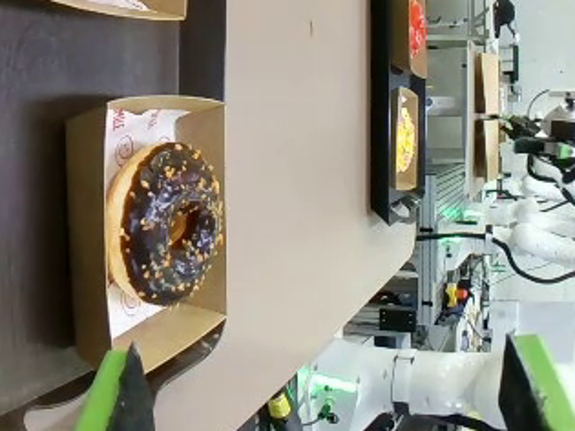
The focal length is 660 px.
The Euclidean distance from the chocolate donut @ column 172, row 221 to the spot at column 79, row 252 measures 0.06 meters.
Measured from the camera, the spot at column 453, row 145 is 2.90 meters away.
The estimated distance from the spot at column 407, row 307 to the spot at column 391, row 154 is 1.94 meters.
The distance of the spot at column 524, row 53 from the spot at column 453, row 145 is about 1.88 meters.
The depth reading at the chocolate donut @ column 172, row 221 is 0.37 meters.
